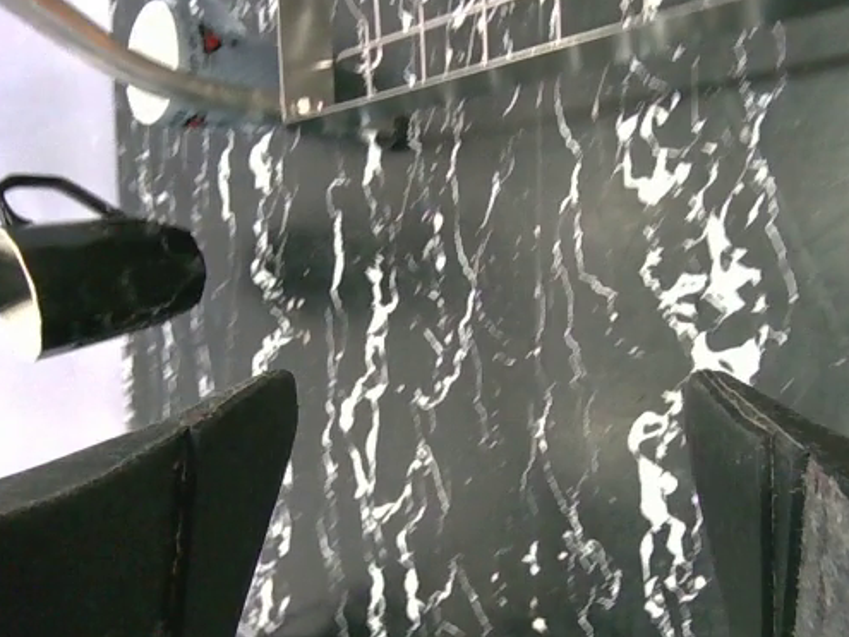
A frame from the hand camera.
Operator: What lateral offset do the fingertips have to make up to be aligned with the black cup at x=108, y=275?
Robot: Left: 25.2 centimeters
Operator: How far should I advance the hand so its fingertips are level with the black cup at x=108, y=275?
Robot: 20.6 centimeters
